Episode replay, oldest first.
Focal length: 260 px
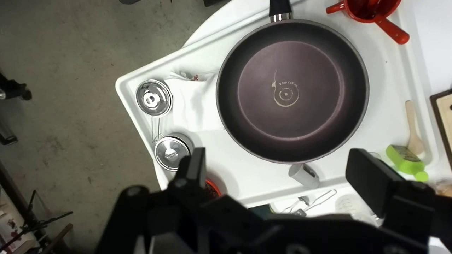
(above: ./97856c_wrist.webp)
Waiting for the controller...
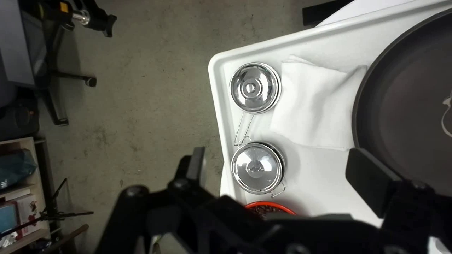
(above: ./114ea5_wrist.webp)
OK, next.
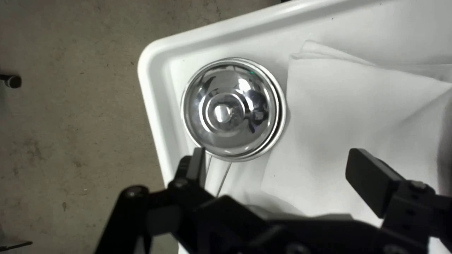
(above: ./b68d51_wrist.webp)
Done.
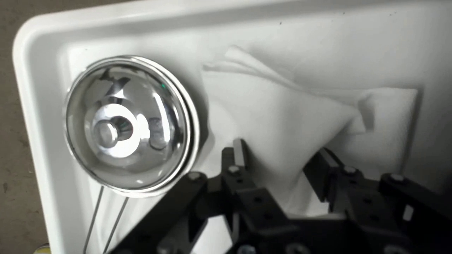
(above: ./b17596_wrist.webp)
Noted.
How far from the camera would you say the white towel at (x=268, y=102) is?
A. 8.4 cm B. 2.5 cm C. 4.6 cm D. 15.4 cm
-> D
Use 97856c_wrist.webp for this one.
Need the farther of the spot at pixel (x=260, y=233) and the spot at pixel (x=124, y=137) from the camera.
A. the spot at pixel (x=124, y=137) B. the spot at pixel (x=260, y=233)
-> A
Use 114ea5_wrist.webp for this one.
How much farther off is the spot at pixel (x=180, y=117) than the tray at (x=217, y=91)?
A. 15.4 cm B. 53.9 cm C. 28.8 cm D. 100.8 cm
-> D
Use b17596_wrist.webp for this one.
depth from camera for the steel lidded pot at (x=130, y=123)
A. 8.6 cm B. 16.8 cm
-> B
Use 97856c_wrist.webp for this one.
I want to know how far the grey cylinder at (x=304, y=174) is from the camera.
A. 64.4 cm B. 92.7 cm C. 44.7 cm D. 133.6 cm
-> A
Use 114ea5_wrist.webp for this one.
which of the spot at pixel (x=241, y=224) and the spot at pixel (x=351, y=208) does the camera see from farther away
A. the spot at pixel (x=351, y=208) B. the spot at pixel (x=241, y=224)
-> A
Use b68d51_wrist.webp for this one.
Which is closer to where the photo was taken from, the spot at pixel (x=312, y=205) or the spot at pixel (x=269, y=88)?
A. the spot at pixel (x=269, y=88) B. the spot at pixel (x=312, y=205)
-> A
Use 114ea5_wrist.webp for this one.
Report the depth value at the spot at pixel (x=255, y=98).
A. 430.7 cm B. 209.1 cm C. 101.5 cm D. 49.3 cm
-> D
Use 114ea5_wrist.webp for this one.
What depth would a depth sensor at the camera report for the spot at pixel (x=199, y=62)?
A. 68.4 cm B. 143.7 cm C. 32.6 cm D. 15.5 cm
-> B
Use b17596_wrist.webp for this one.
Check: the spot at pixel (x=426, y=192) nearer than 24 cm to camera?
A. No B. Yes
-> B
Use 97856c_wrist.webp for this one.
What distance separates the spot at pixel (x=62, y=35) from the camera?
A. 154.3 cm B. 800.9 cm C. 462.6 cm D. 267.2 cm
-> A
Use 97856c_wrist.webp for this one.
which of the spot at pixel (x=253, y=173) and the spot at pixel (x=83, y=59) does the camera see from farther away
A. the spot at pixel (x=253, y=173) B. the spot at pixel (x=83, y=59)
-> B
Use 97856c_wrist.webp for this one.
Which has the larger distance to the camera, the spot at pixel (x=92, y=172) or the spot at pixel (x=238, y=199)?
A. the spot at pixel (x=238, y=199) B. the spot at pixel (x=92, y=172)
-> B
